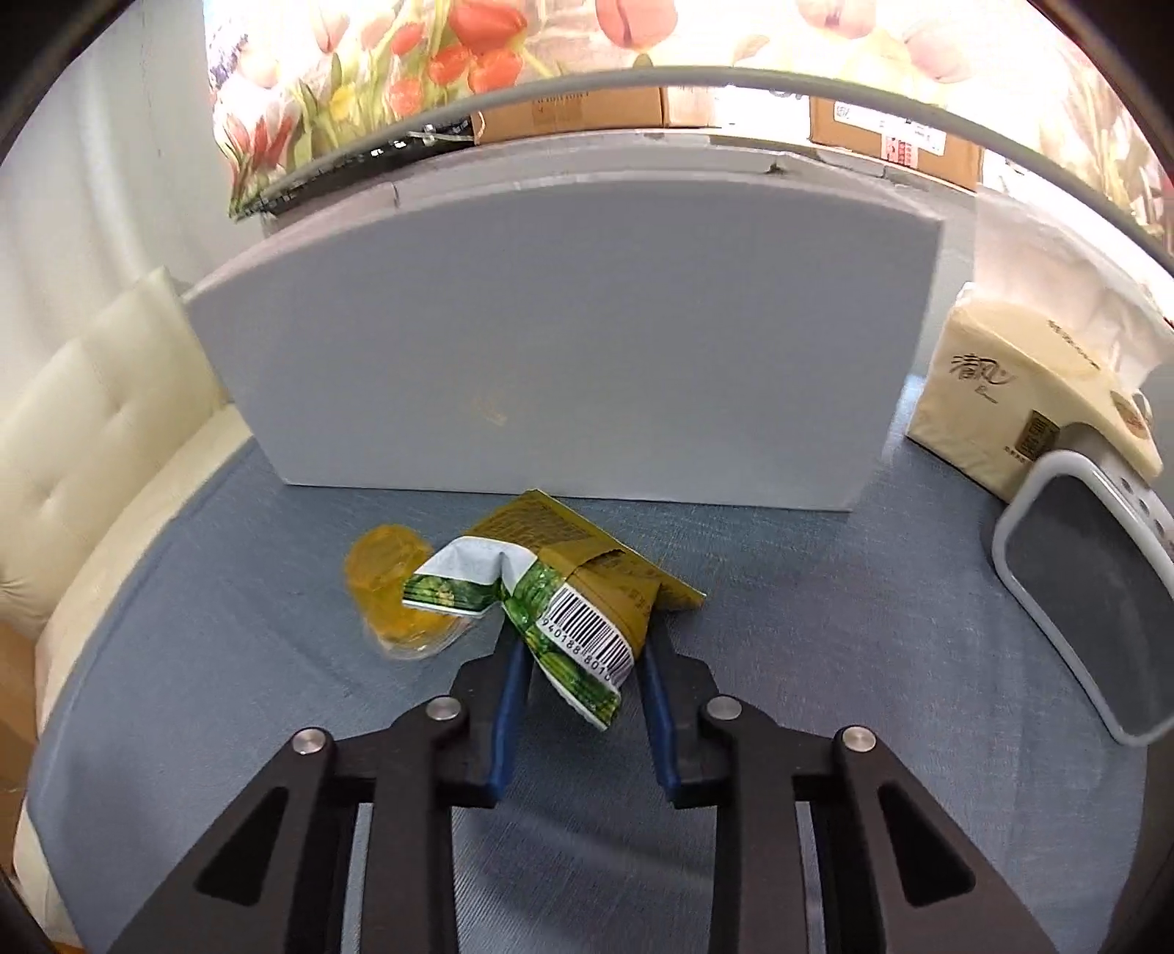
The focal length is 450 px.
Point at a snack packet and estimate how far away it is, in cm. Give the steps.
Location: (580, 597)
Opposite edges: (458, 538), (639, 653)
Span in pixels = √((639 − 458)² + (653 − 538)²) = 214 px
True span ≈ 5.3 cm
Depth = focal length × true span ÷ span in pixels = 450 × 5.3 ÷ 214 = 11.1 cm
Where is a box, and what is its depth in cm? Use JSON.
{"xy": [499, 127], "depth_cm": 35.5}
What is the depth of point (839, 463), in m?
0.144
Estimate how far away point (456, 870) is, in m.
0.093
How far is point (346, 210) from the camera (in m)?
0.219
